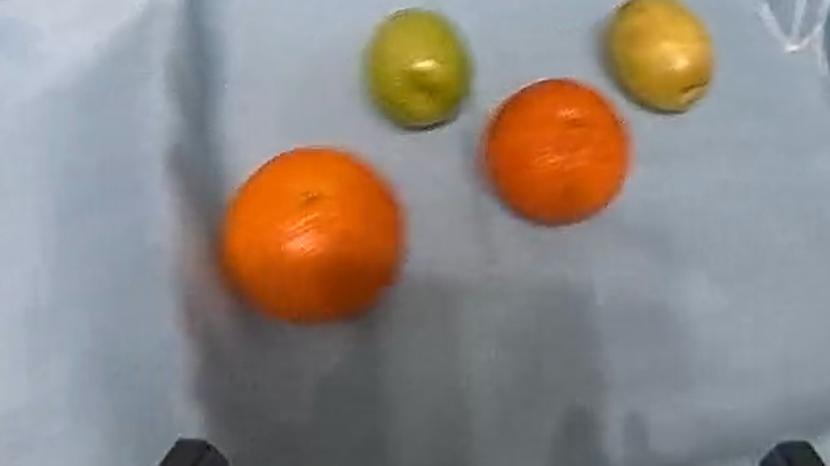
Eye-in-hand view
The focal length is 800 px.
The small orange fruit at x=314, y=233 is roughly 1.7 inches across.
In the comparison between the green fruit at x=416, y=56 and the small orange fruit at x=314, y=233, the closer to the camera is the small orange fruit.
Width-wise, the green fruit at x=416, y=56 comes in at 1.3 inches.
